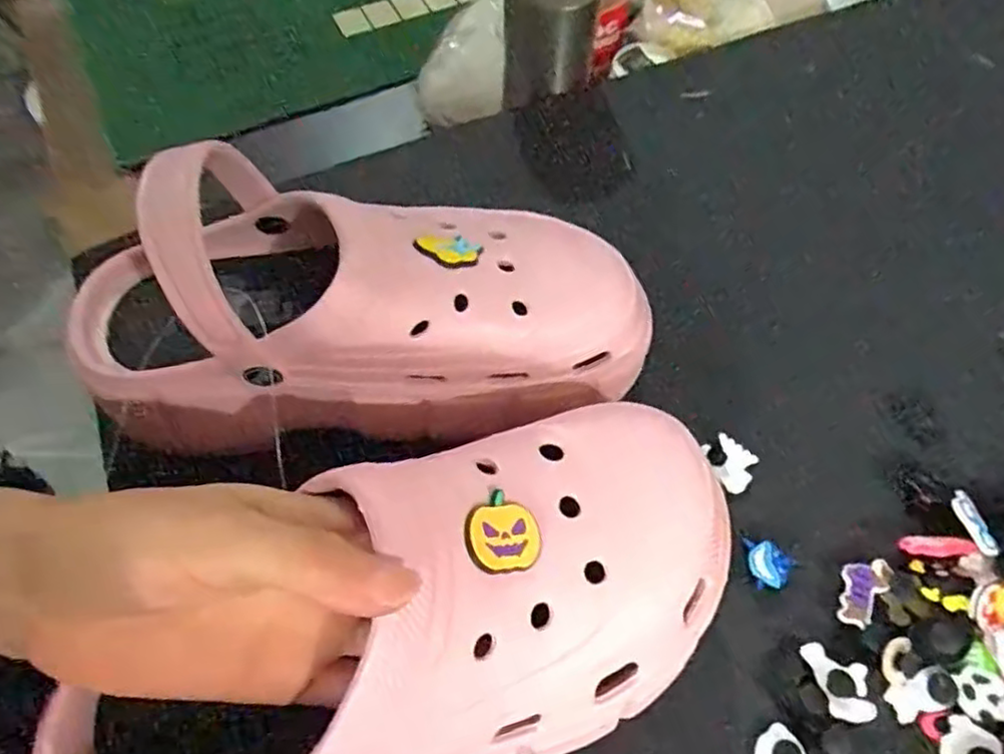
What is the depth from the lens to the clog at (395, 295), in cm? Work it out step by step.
Edge pixels: (91, 273), (627, 394)
Physical size across the line of sight: about 23.7 cm
Apparent size = sqrt((627 - 91)^2 + (394 - 273)^2) = 549 px
Focal length: about 700 px
Depth = focal length * physical size / apparent size = 700 * 23.7 / 549 = 30.2 cm
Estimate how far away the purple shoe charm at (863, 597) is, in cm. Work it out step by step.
Edge pixels: (864, 563), (864, 629)
Physical size across the line of sight: about 2.9 cm
Apparent size = 629 - 563 = 66 px
Depth = focal length * physical size / apparent size = 700 * 2.9 / 66 = 30.8 cm
